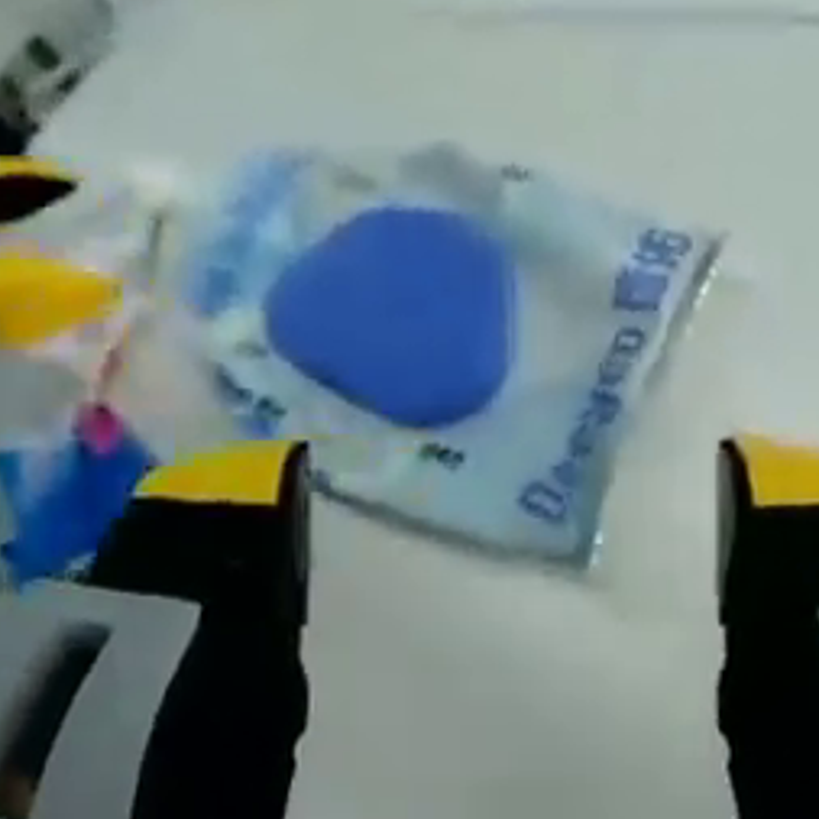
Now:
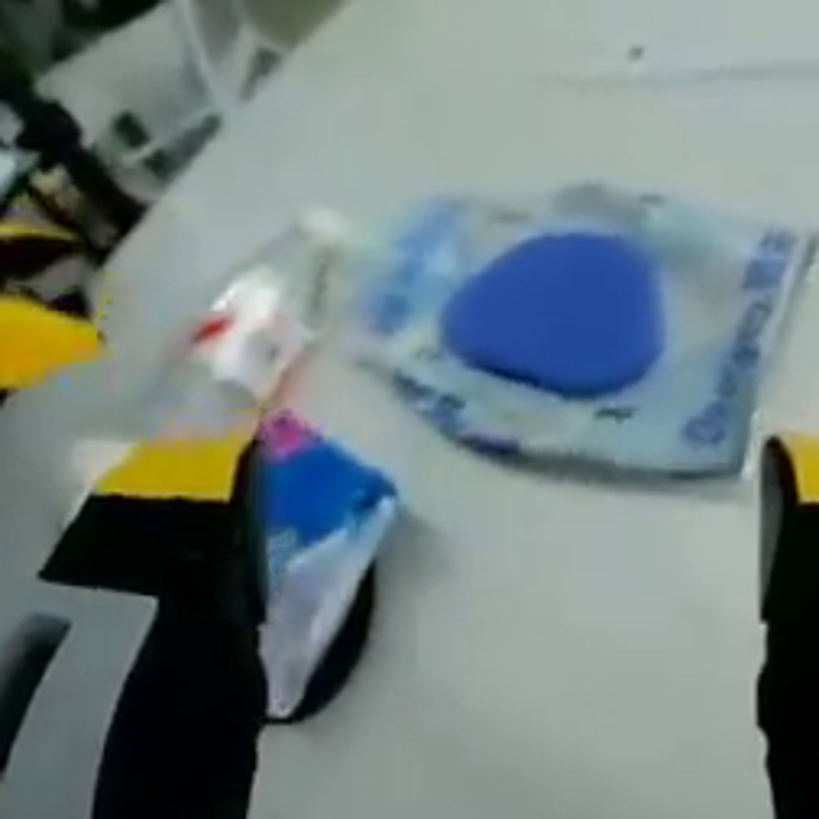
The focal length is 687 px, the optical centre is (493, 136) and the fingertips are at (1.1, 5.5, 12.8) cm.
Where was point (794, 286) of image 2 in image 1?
[679, 310]
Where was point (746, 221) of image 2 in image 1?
[624, 214]
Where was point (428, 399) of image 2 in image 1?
[246, 404]
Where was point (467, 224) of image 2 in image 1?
[308, 187]
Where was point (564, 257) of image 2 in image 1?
[408, 238]
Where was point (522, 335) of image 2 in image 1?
[349, 337]
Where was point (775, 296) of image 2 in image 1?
[651, 323]
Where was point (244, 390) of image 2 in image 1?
[72, 370]
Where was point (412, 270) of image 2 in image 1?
[243, 240]
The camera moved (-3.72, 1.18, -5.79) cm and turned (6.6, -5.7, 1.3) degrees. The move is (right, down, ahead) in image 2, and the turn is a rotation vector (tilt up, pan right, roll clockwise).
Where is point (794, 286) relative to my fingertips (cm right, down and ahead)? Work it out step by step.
Match in image 1: (679, 310)
Lens distortion: large, but it mostly cancels out here
Without the rotation = (679, 310) rotated by (-6.6, 5.7, -1.3) degrees = (769, 399)
Disparity in y = 399 - 286 = 113 px
Pixels from centre = 399 - 136 = 263 px
Depth = (focal length * move down - pixels from centre * move ahead) / disparity = (687 * 1.18 - 263 * (-5.79)) / 113 = (810.66 - (-1522.77)) / 113 = 2333.43 / 113 = 20.6 cm
Right of the camera ≈ 9.9 cm
Down from the camera ≈ 4.9 cm
From the fingertips = (right, down, depth) - fingertips = (9.9, 4.9, 20.6) - (1.1, 5.5, 12.8) = (8.8, -0.6, 7.8) cm
Is that point where the fingertips would close? no
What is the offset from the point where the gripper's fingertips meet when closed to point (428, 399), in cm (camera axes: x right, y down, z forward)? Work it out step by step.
Match in image 1: (246, 404)
Lens distortion: too large to triangulate
Estimated depth ≈ 27.8 cm
Right of the camera ≈ -2.8 cm
Down from the camera ≈ 11.3 cm
From the fingertips = (right, down, depth) - fingertips = (-2.8, 11.3, 27.8) - (1.1, 5.5, 12.8) = (-3.9, 5.8, 15.0) cm
Is that point where the fingertips would close? no
